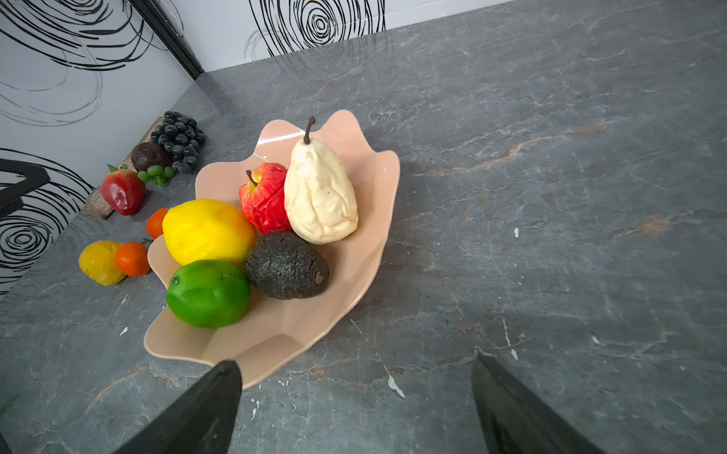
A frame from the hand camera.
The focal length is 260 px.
If a banner gradually covered the image from the bottom up, which of the red apple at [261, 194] or the lemon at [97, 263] would be hidden first?

the lemon

If the lemon and the pear swapped places, would the lemon look bigger to the camera afterward?

yes

For a person standing opposite the camera and facing it, which side of the lemon is the red apple on from their point of view, right or left?

left

If you cut out the dark avocado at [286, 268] and the lemon and pasted them in a row reversing their left-to-right order, which would be leftmost, the lemon or the dark avocado?

the dark avocado

If a photographer sorted just the lemon and the pear into near and far layers, would the pear go in the background or the foreground?

the foreground

